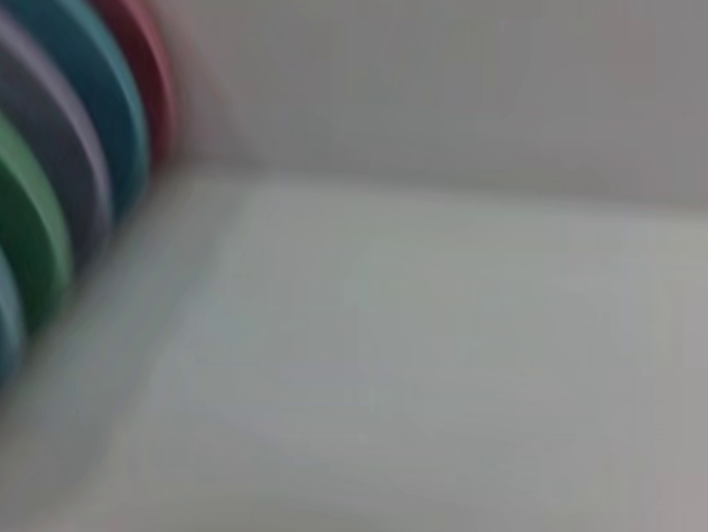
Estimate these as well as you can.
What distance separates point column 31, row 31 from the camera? About 0.338 metres from the camera.
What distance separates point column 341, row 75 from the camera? About 0.382 metres from the camera.
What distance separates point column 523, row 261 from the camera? About 0.385 metres from the camera.
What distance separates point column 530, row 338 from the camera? About 0.353 metres from the camera.
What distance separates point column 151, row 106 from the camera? About 0.385 metres from the camera.
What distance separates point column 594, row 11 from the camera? About 0.322 metres from the camera.
